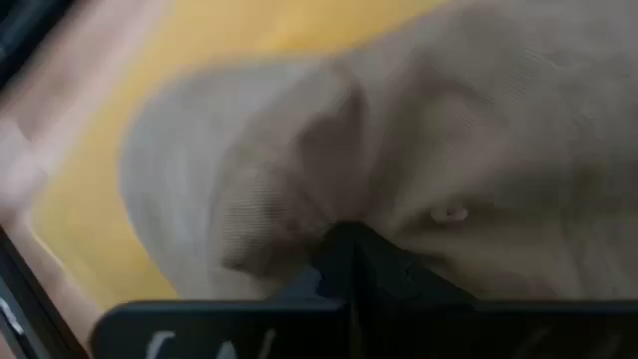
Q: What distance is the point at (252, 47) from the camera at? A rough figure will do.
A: 0.23 m.
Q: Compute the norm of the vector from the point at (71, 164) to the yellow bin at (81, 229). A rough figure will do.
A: 0.06 m.
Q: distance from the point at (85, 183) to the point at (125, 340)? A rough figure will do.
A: 0.26 m.
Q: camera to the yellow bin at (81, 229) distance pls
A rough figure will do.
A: 0.24 m.
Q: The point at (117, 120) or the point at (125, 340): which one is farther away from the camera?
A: The point at (117, 120).
